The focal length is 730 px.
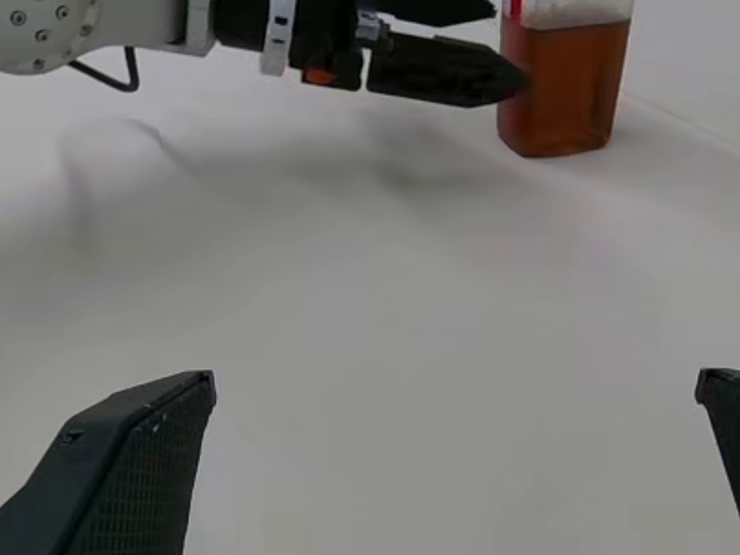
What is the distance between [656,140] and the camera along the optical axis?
404 millimetres

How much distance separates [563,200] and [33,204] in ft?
0.897

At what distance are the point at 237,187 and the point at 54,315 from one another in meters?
0.117

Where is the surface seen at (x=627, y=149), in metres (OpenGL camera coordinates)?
(0.141, 0.070, -0.398)

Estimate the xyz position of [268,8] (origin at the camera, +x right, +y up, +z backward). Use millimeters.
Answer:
(-44, 116, -318)

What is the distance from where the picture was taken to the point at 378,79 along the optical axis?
1.071ft

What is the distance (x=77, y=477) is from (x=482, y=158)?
1.151 feet

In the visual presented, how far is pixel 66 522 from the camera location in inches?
2.43

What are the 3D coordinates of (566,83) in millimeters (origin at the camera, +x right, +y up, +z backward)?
(95, 94, -352)

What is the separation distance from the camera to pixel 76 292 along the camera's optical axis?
12.63 inches

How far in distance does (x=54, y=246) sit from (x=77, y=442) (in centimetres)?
30.4

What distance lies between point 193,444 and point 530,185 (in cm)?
30.7

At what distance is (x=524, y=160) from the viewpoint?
39.4 centimetres

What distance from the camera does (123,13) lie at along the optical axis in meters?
0.312

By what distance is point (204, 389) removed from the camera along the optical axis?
0.100 metres

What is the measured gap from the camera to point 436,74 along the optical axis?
0.331 metres

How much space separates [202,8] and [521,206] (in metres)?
0.173

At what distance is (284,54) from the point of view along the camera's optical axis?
327 millimetres
